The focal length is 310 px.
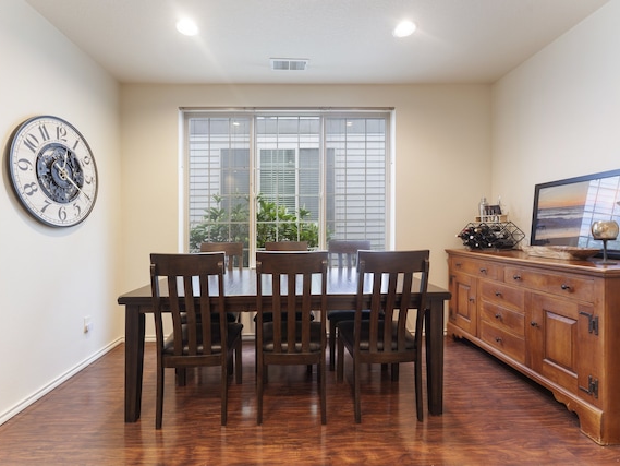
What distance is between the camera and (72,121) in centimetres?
247

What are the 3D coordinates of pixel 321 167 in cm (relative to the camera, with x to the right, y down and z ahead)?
(13, -73, 352)

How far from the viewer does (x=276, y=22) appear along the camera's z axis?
2.32 m

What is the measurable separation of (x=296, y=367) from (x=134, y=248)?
2.08 m

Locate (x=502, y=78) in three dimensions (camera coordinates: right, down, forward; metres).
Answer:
(1.97, -1.59, 3.29)

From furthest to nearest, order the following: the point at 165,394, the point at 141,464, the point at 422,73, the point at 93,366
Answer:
the point at 422,73 → the point at 93,366 → the point at 165,394 → the point at 141,464

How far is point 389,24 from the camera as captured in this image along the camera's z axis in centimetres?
238

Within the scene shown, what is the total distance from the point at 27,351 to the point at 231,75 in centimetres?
283

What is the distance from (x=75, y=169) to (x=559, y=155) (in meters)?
3.94

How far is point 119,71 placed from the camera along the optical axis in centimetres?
296

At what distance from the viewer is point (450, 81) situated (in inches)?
132

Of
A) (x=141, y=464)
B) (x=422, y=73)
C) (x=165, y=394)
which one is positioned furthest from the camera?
(x=422, y=73)

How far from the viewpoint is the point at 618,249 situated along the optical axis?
7.03 ft

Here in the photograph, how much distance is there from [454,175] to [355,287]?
2138 millimetres

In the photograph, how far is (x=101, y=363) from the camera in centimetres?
263

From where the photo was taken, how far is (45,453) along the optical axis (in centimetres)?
156

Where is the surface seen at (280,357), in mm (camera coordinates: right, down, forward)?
(-174, 721, 1805)

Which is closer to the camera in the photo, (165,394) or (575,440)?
(575,440)

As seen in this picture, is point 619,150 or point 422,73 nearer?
point 619,150

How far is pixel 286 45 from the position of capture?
262 cm

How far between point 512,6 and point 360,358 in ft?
8.48

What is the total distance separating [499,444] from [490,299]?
1181 millimetres

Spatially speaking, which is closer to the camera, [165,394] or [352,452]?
[352,452]
